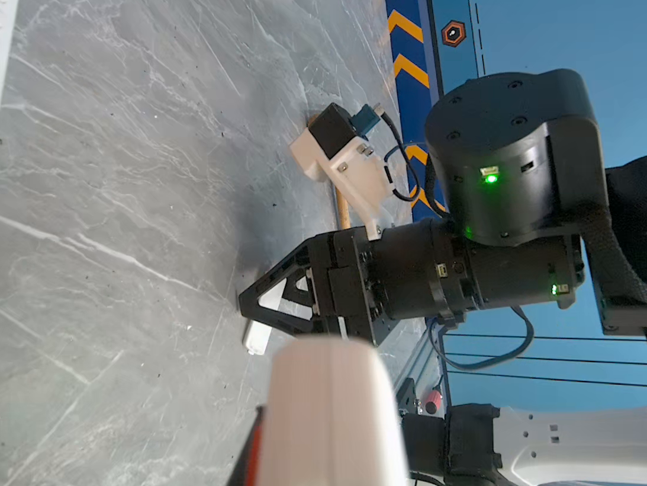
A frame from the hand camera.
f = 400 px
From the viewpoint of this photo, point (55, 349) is 18.1 cm away.
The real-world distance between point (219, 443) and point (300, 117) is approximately 27.2 cm.
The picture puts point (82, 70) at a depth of 19.3 cm.
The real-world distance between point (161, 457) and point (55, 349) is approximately 8.9 cm.
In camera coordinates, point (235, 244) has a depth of 29.5 cm.
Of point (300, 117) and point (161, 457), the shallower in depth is point (161, 457).
